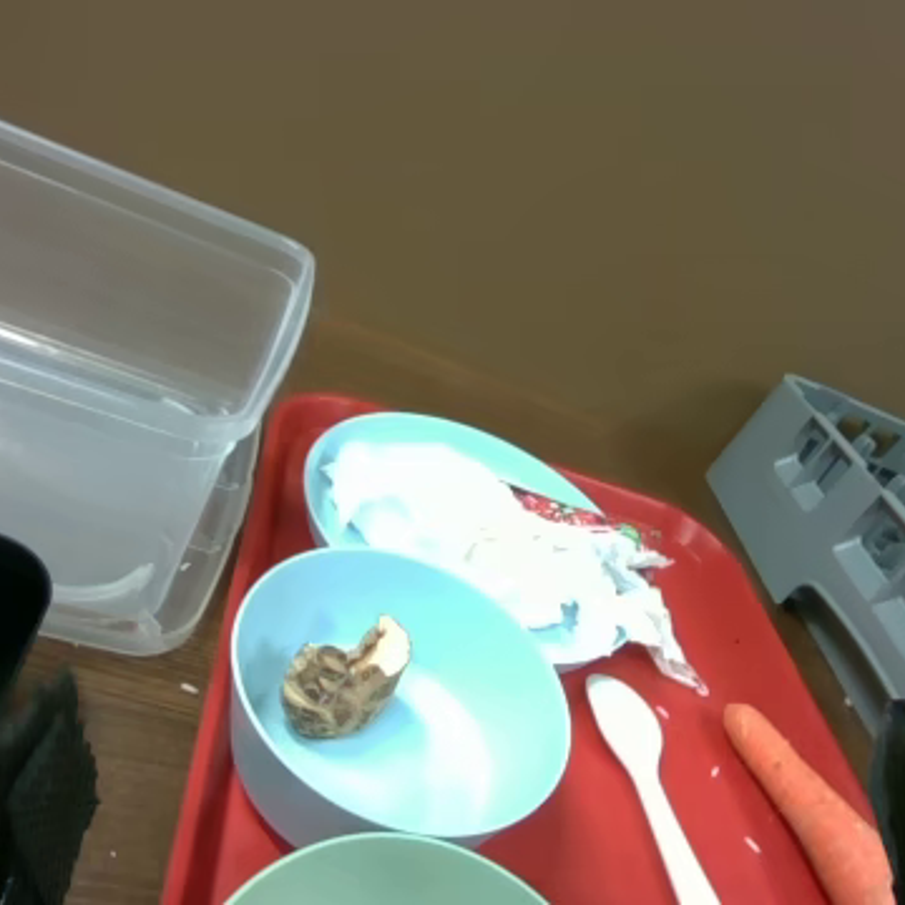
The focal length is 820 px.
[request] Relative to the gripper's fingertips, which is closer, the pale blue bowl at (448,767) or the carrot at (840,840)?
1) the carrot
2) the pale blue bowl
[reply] 2
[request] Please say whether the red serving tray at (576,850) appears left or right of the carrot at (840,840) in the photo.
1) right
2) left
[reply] 2
